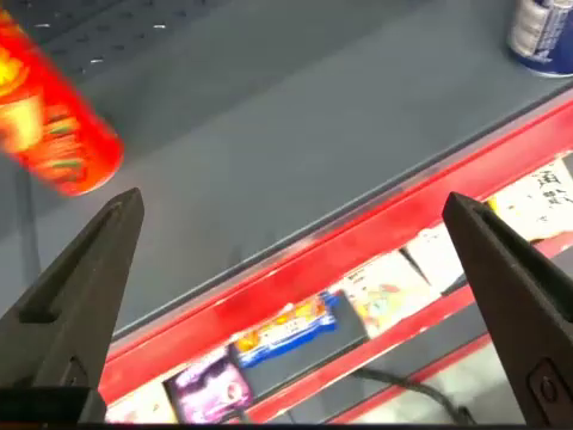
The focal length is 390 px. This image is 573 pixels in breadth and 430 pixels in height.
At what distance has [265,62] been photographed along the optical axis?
360 mm

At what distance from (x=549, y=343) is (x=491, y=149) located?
0.223m

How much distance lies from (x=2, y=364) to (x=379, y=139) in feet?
0.859

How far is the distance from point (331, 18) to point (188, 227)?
0.241 metres

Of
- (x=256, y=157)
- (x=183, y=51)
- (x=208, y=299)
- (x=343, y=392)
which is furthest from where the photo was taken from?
(x=343, y=392)

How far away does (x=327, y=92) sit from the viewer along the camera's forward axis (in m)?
0.322

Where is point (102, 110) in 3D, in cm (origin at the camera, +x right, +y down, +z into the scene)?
(-18.6, -10.5, 38.3)

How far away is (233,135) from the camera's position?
32.2 cm

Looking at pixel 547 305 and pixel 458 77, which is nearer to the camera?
pixel 547 305

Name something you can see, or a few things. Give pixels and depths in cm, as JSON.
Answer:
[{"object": "red can", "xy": [29, 108], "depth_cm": 26.3}]

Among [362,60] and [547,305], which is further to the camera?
[362,60]

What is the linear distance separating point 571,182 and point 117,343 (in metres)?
0.707

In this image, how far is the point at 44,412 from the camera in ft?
0.191

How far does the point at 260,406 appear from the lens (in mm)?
600

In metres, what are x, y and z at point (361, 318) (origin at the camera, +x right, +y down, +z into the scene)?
(0.117, 0.164, 0.622)

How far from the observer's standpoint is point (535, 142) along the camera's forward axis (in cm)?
28.0

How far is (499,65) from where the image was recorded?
29.3 cm

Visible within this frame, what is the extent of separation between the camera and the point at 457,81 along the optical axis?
29.5cm
